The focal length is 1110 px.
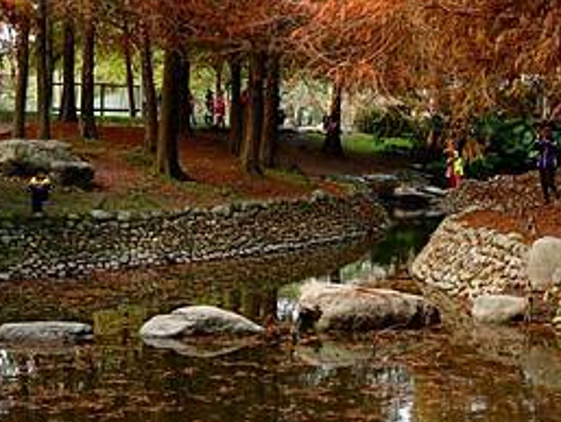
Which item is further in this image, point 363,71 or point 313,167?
point 313,167

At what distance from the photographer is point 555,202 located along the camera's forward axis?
50.4 ft

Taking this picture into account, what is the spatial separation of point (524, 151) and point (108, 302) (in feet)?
53.7

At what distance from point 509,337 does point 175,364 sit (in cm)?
339

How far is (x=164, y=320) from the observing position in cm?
1087

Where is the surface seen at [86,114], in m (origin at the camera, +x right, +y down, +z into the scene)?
(-4.25, -2.10, 24.21)

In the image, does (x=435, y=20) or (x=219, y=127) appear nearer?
(x=435, y=20)

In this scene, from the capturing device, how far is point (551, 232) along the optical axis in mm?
13366

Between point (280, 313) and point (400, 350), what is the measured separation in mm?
2416

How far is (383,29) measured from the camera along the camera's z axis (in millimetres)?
12641

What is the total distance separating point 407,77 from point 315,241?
6794 millimetres

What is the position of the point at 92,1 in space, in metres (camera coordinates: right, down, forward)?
(-2.93, -3.27, 17.16)

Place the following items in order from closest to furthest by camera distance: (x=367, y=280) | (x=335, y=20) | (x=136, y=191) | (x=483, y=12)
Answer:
1. (x=483, y=12)
2. (x=335, y=20)
3. (x=367, y=280)
4. (x=136, y=191)

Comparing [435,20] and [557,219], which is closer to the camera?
[435,20]

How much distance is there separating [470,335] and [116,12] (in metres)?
9.48

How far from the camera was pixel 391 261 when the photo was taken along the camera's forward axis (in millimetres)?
17229

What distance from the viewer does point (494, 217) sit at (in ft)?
50.2

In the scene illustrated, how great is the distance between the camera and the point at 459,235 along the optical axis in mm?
15017

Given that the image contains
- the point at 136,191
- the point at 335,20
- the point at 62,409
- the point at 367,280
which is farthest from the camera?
the point at 136,191

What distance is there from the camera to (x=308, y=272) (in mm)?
15989

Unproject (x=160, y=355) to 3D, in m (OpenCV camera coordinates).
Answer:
(-1.06, 1.26, 9.90)

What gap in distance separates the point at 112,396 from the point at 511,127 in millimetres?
20270

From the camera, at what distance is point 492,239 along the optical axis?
13.9 metres
